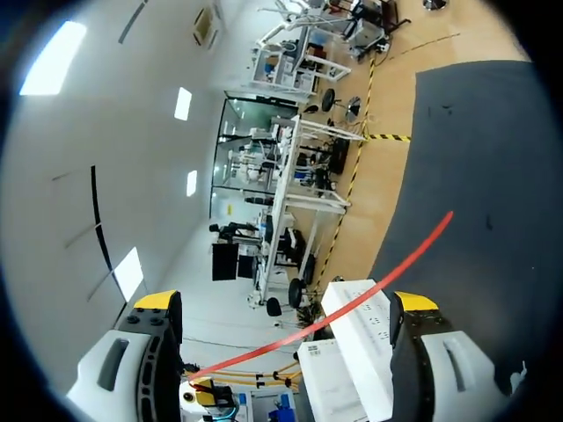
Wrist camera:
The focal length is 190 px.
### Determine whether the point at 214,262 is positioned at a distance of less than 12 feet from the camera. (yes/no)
Yes.

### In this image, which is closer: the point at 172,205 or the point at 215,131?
The point at 172,205.

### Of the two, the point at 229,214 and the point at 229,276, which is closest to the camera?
The point at 229,276.

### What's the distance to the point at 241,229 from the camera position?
Approx. 11.9 feet.

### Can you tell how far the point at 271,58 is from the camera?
Approx. 9.8 feet.

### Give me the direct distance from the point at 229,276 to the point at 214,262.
Approx. 1.1 feet.

